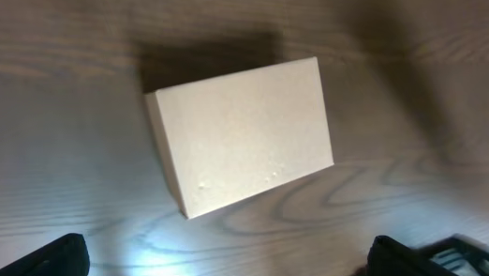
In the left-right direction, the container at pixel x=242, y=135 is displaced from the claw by 1.9 cm to the right.
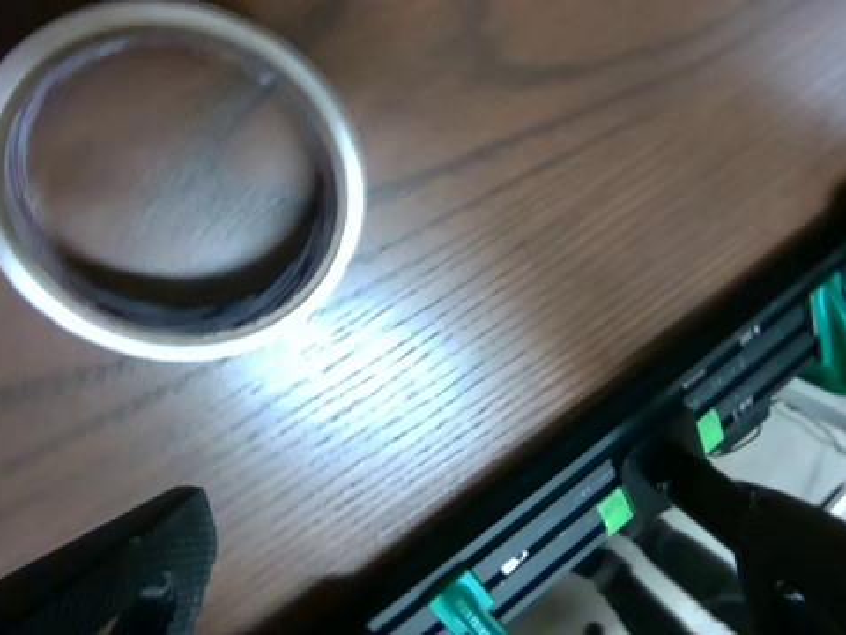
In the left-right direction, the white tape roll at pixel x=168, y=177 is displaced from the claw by 8.6 cm to the left.
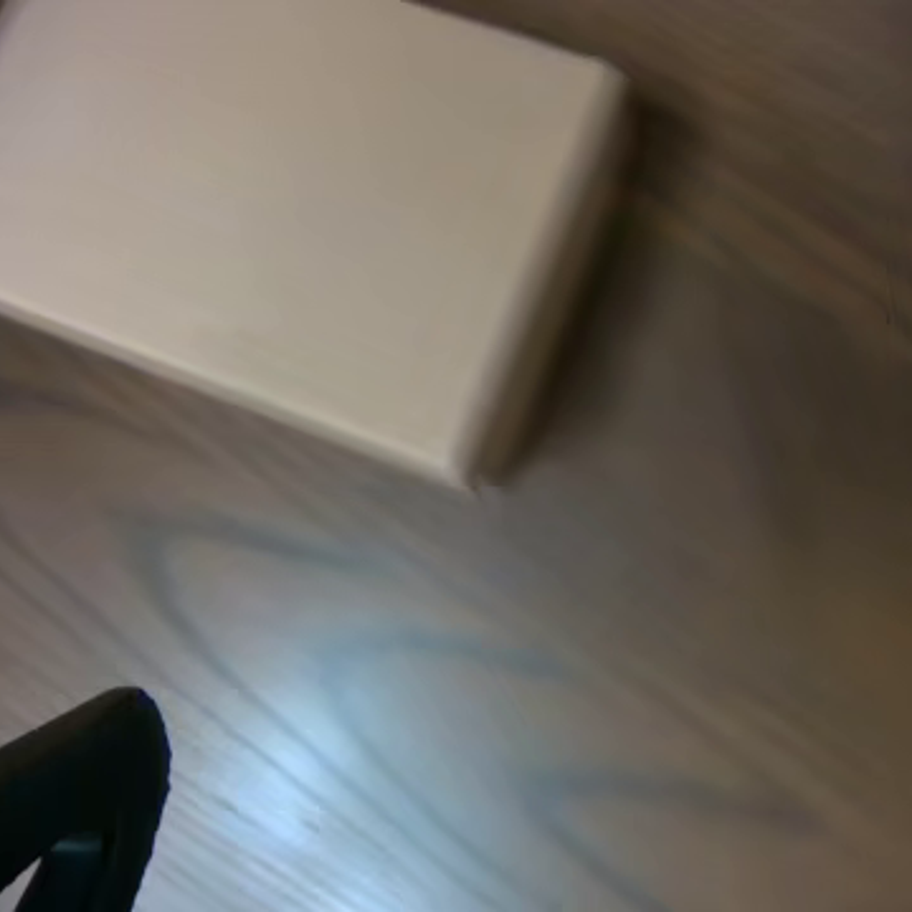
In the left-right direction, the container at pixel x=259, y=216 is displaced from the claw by 9.1 cm to the left.
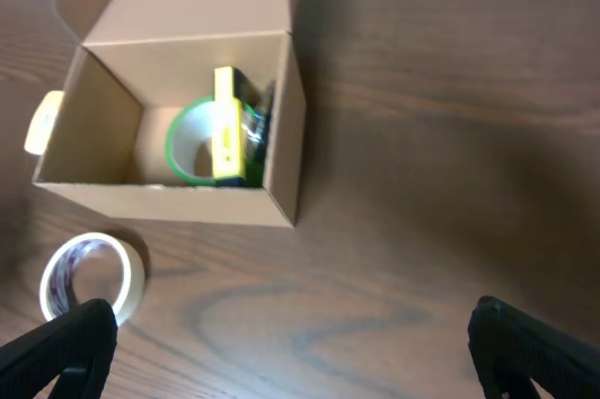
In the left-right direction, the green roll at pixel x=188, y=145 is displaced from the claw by 10.1 cm to the left.
